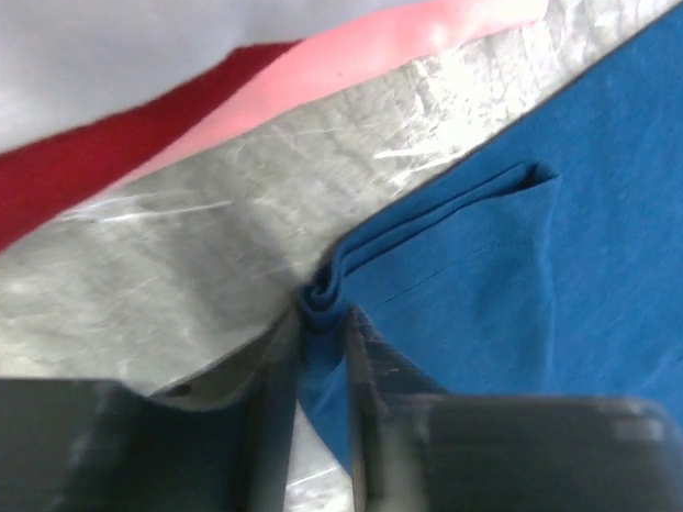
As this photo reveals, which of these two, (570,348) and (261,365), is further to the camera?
(570,348)

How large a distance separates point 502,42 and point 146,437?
153 millimetres

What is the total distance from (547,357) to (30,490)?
0.693ft

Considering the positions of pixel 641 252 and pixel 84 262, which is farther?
pixel 641 252

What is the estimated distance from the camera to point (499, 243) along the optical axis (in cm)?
16.8

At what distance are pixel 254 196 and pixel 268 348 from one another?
5.3 centimetres

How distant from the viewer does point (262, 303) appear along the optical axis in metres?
0.146

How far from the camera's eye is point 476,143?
0.153 m

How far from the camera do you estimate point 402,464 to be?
0.100 feet

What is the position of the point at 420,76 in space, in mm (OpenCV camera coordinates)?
(25, -57, 136)

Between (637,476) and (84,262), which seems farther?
(84,262)

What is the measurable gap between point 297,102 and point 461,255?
8.9 cm

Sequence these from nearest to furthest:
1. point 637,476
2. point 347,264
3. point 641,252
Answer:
point 637,476, point 347,264, point 641,252

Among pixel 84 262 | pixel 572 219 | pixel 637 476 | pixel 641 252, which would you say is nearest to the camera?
pixel 637 476

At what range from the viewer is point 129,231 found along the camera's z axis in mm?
122

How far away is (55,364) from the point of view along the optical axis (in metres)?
0.129

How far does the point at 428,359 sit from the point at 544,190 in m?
0.081

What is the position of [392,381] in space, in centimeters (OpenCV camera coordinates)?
(1.0, 2.4, 8.1)

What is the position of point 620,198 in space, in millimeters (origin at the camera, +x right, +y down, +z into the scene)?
(122, -25, 186)

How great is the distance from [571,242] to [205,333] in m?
0.154

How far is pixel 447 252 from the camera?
0.531 ft

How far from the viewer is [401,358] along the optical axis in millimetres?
95

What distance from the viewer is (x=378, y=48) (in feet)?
0.359
